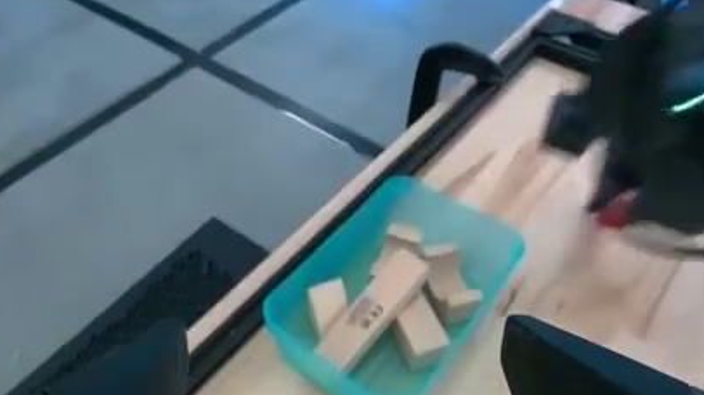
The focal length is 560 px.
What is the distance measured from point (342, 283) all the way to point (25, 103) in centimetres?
200.9

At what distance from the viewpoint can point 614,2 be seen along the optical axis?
2.820 ft

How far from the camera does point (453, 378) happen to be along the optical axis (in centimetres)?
44.1

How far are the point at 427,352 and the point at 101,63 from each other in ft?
7.193

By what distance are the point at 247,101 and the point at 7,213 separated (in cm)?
90.0

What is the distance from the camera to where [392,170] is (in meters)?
0.581

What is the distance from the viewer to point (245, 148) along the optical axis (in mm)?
1889

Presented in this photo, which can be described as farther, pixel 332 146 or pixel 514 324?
pixel 332 146

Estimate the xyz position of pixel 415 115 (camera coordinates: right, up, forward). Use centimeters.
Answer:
(7.8, 10.4, 74.3)

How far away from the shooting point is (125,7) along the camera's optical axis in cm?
254.5

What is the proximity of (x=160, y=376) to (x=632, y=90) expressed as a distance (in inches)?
13.37

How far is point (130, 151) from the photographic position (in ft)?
6.093

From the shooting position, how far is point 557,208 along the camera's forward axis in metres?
0.576

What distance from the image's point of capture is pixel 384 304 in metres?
0.435

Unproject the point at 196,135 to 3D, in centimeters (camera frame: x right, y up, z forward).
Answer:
(-54.0, 21.3, 192.7)

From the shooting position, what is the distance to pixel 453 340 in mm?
449

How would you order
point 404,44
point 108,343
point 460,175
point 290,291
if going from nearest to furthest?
point 290,291 → point 460,175 → point 108,343 → point 404,44

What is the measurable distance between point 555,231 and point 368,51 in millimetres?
1878

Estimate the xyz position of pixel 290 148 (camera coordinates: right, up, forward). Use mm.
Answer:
(-211, 163, 1896)

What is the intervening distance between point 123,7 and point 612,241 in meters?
2.544

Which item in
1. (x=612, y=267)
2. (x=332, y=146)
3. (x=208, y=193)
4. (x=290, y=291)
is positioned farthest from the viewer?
(x=332, y=146)

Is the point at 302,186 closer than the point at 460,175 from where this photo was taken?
No

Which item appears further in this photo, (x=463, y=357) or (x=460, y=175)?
(x=460, y=175)
